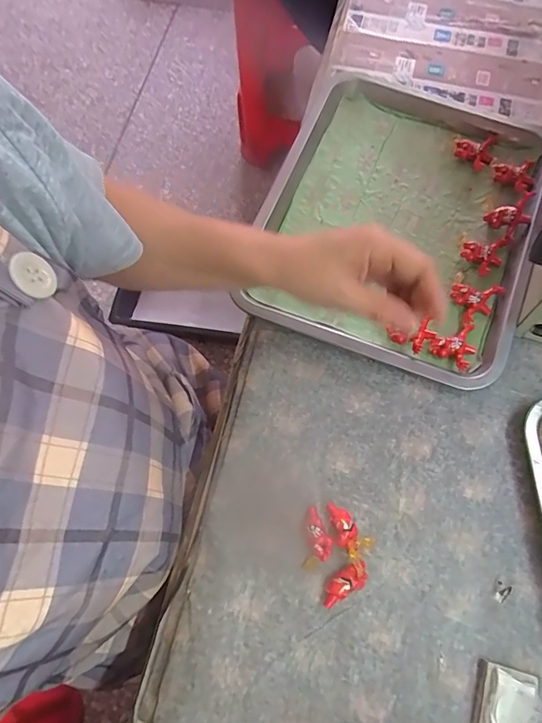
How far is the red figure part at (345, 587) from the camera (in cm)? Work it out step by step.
Opposite edges: (322, 601), (367, 573)
Actual size ≈ 4.1 cm
Size in pixels = √((367 − 322)² + (601 − 573)²) = 53 px
Focal length ≈ 450 px
Distance from the camera = focal length × actual size / size in pixels = 450 × 4.1 / 53 = 34.8 cm
